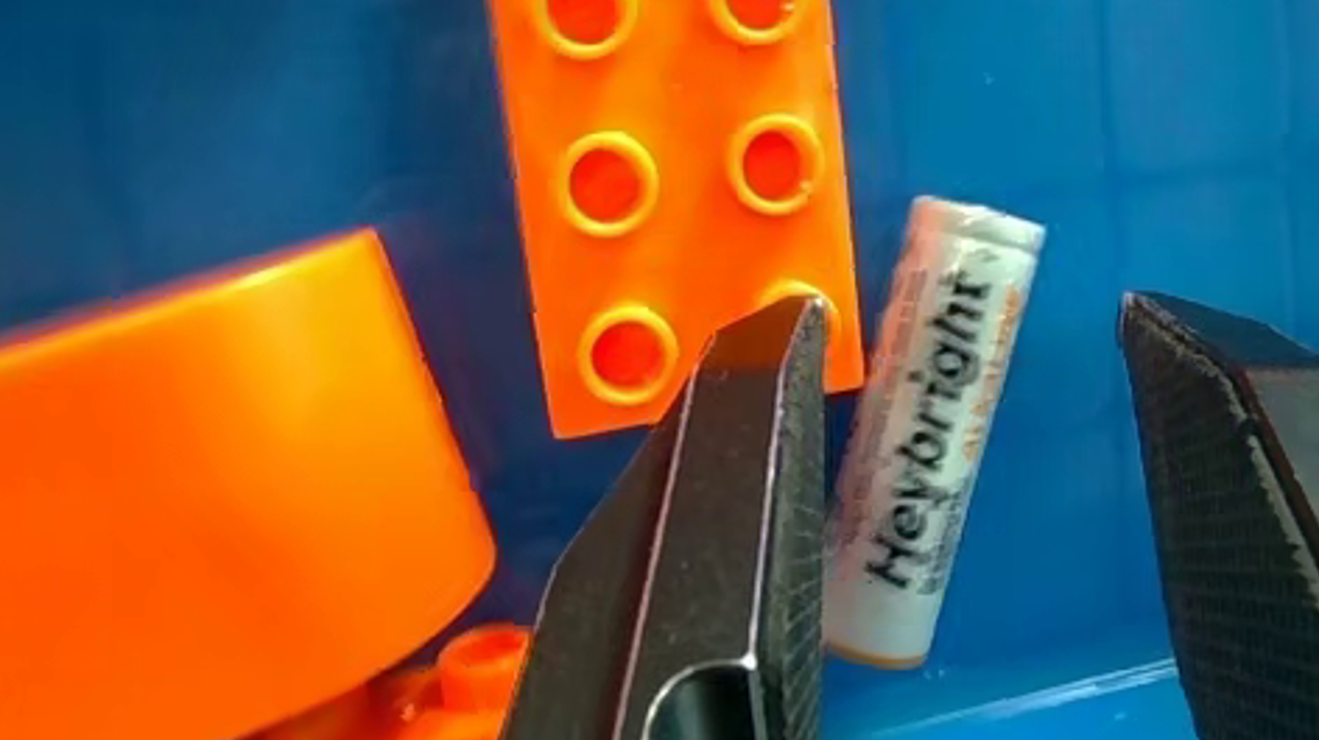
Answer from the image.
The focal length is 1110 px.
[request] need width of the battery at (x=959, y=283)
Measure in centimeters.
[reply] 1.3 centimeters
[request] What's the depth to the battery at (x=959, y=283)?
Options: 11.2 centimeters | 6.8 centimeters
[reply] 11.2 centimeters
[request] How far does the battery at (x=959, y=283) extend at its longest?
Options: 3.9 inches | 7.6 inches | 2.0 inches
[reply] 2.0 inches
